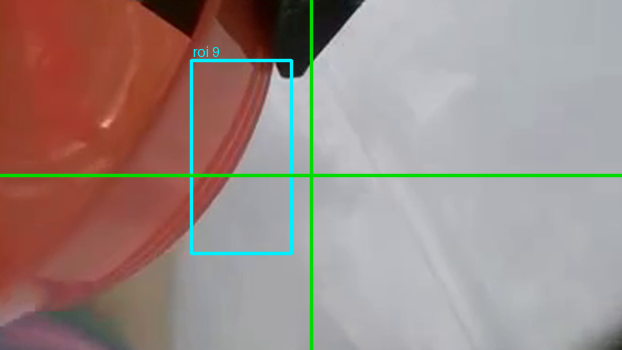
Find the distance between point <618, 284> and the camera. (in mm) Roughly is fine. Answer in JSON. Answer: {"answer_mm": 476}
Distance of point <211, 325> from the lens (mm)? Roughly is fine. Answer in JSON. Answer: {"answer_mm": 372}
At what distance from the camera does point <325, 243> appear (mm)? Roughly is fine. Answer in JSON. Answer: {"answer_mm": 385}
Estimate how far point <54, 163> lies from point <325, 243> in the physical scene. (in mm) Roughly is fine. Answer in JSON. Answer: {"answer_mm": 265}
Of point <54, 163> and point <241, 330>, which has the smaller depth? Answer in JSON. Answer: {"answer": "point <54, 163>"}
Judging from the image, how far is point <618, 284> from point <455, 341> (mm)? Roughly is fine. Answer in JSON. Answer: {"answer_mm": 152}
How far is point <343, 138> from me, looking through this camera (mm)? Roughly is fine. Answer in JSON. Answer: {"answer_mm": 372}
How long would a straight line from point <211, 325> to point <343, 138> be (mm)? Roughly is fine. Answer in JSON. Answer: {"answer_mm": 141}
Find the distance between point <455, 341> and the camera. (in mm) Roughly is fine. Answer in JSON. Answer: {"answer_mm": 437}
